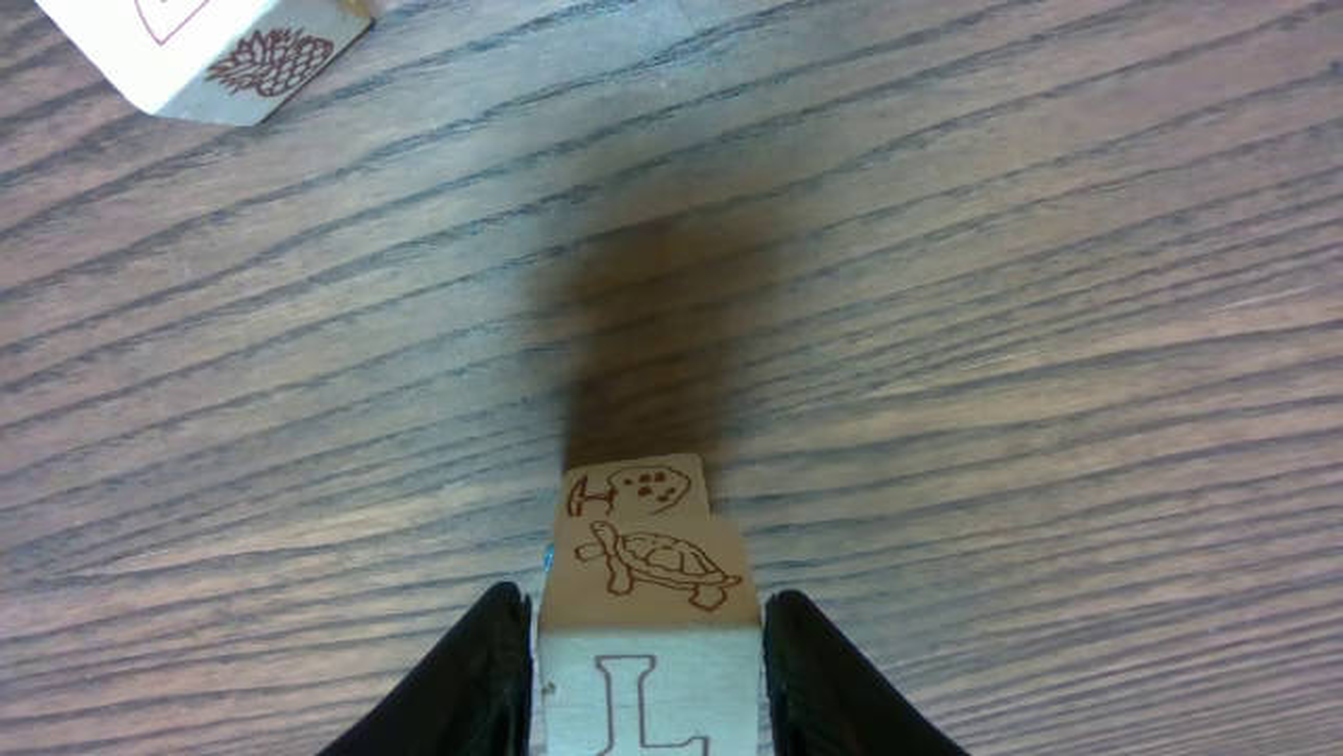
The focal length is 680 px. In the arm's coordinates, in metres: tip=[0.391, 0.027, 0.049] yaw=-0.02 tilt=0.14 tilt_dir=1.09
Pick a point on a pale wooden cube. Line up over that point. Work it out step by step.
Pale wooden cube: pixel (651, 607)
Going straight down, the gripper lands at: (663, 624)
Offset right in the picture ≈ -0.002 m
Offset up in the picture ≈ 0.006 m
Picture right, in the arm's axes = (cos(yaw), sin(yaw)) = (cos(-0.02), sin(-0.02)) = (1.000, -0.020)
Picture up, in the arm's axes = (-sin(yaw), cos(yaw)) = (0.020, 1.000)
Move = offset right · picture right + offset up · picture up = -0.002 · (1.000, -0.020) + 0.006 · (0.020, 1.000) = (-0.002, 0.006) m
Target = tip + move = (0.391, 0.027) + (-0.002, 0.006) = (0.389, 0.033) m
Distance to move = √((-0.002)² + 0.006²) = 0.006 m
Lined up before moving (within 0.02 m)? 0.006 < 0.02, so yes
